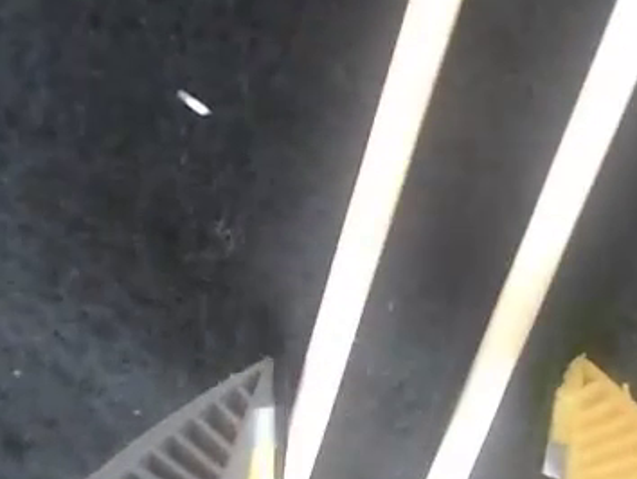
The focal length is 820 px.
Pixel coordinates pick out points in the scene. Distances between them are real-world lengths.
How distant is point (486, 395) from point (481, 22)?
0.055m

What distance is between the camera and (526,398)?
123mm

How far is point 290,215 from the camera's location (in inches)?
4.54

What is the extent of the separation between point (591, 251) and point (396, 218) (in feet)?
0.092

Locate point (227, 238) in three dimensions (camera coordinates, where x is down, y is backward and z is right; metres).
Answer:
(0.000, -0.117, -0.013)

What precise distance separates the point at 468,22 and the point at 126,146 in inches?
1.90

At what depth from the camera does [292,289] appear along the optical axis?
0.393 feet

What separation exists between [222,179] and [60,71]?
2.5cm

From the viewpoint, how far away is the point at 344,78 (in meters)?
0.107

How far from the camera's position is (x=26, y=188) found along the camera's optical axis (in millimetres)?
116

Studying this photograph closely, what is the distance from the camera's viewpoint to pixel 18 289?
123 mm

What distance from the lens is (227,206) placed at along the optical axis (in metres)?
0.116

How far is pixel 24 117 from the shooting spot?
11.3 centimetres

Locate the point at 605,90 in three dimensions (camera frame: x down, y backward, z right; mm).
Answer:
(-19, -105, 37)

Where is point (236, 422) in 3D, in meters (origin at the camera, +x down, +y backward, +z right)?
(0.024, -0.110, -0.011)

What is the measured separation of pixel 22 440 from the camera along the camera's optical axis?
13.3 centimetres

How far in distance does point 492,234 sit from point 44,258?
0.064m

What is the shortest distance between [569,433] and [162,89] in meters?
0.070
